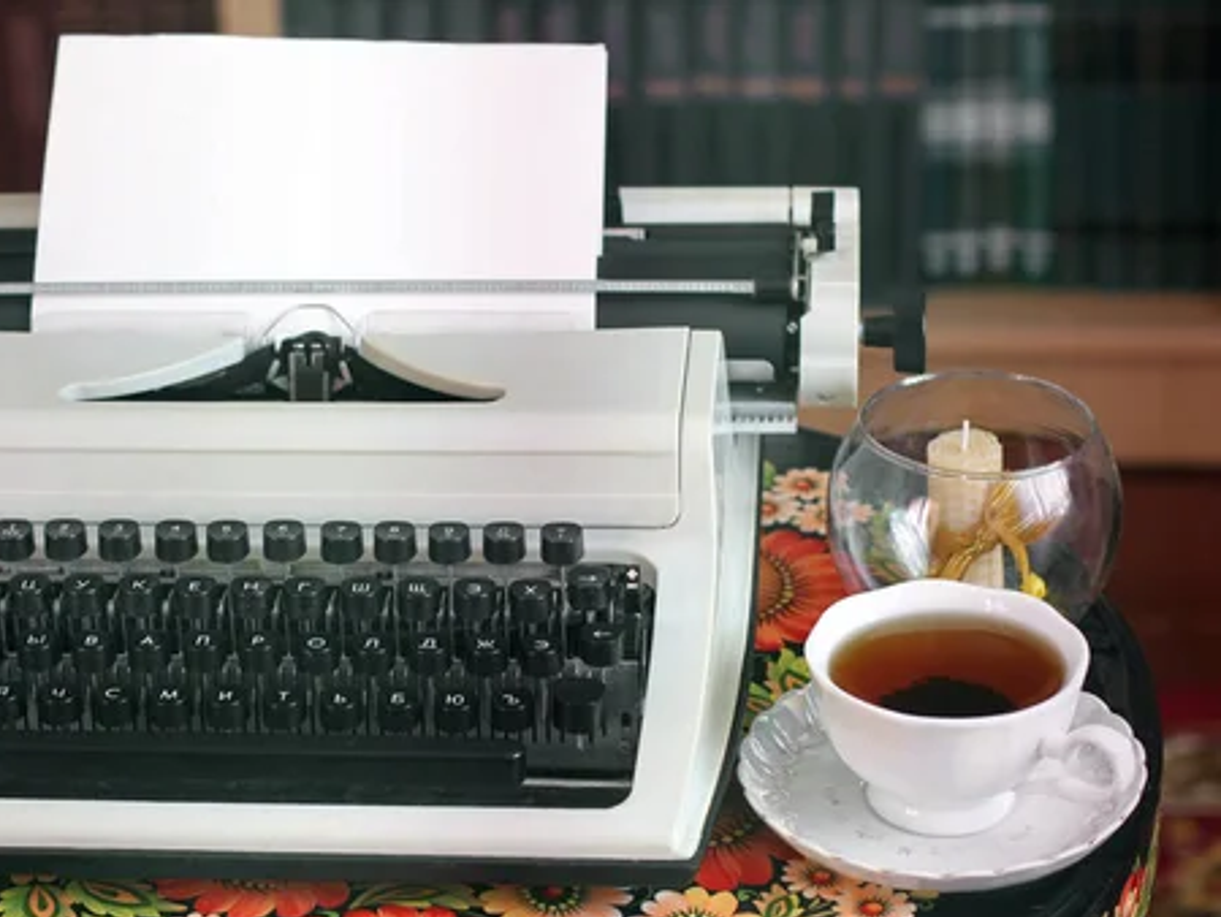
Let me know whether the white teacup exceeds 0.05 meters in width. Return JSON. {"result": true}
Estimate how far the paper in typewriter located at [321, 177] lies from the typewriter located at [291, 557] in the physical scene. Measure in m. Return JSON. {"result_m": 0.19}
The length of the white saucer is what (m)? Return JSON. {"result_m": 0.13}
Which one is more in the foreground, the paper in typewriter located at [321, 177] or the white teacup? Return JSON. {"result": "white teacup"}
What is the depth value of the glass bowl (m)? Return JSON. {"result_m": 1.32}
